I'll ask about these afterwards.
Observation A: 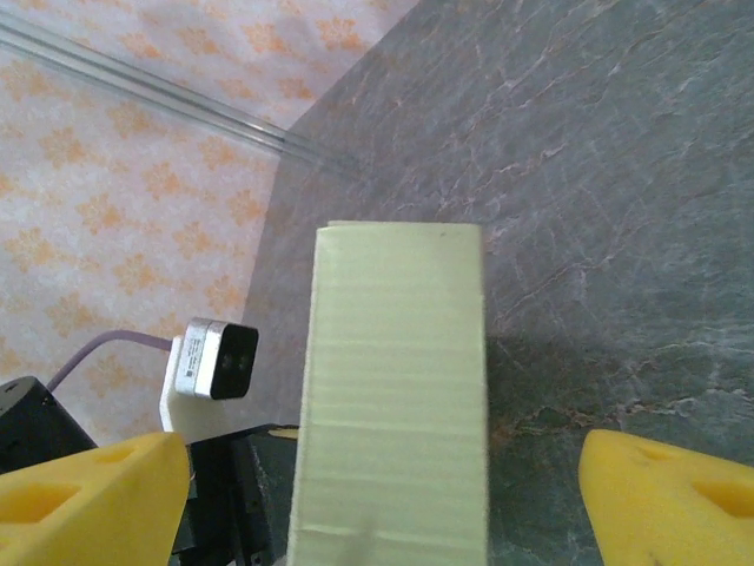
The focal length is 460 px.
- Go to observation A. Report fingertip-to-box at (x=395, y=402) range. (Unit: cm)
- 1.1 centimeters
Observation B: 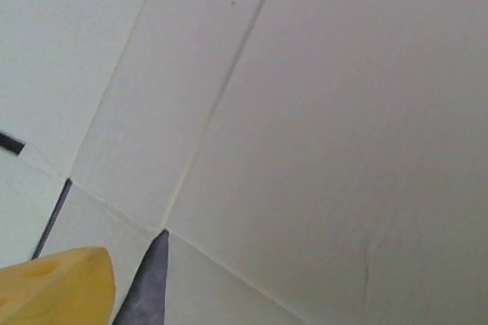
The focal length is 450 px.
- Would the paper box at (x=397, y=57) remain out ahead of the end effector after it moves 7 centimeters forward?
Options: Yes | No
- No
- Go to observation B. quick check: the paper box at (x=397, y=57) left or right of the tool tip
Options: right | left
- right
